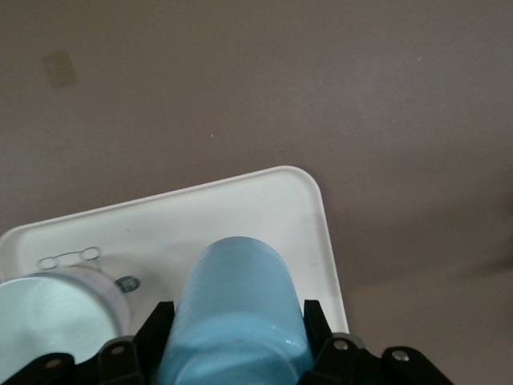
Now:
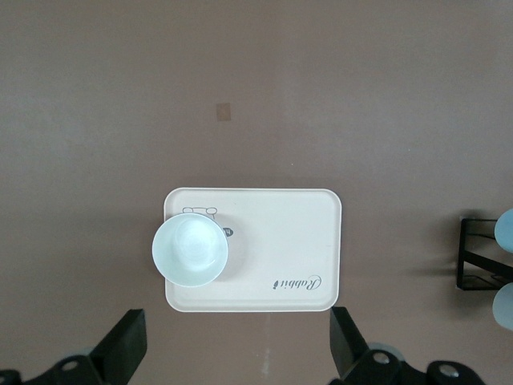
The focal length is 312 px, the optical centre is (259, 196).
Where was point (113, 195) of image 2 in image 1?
out of view
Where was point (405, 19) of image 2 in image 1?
out of view
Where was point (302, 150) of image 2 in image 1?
[224, 105]
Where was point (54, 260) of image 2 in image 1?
out of view
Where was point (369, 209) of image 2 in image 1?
[370, 183]
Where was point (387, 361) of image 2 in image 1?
on the gripper
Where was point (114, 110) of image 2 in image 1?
out of view
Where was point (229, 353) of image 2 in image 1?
out of view
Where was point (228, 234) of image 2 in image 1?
[131, 288]
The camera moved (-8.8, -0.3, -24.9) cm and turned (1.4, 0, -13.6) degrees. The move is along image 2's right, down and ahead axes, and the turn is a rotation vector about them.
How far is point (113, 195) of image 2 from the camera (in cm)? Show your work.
Match in image 1: out of view, so can't triangulate
Depth by eye ≈ 53.4 cm
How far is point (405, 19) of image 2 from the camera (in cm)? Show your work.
Match in image 1: out of view, so can't triangulate
Depth by eye ≈ 52.4 cm
